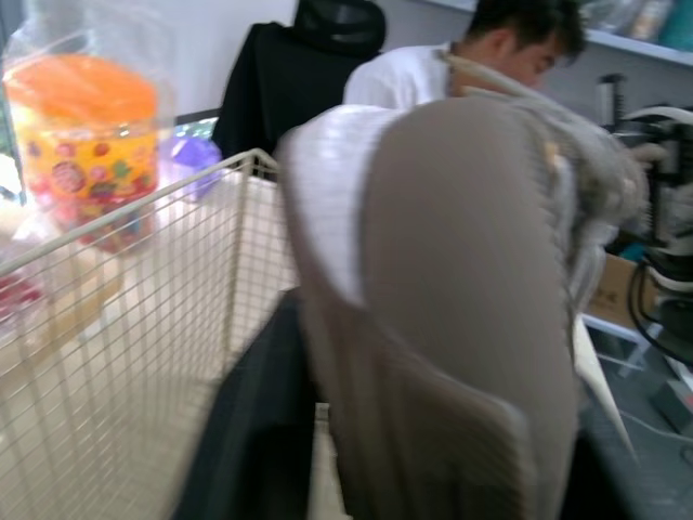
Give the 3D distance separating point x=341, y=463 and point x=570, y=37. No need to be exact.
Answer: Somewhere around 39 in.
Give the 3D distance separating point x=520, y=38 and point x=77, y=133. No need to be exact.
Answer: Somewhere around 32 in.
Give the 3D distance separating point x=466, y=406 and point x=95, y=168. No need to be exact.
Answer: Somewhere around 16 in.
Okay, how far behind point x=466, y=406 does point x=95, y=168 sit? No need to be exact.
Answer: It's 13 in deeper.
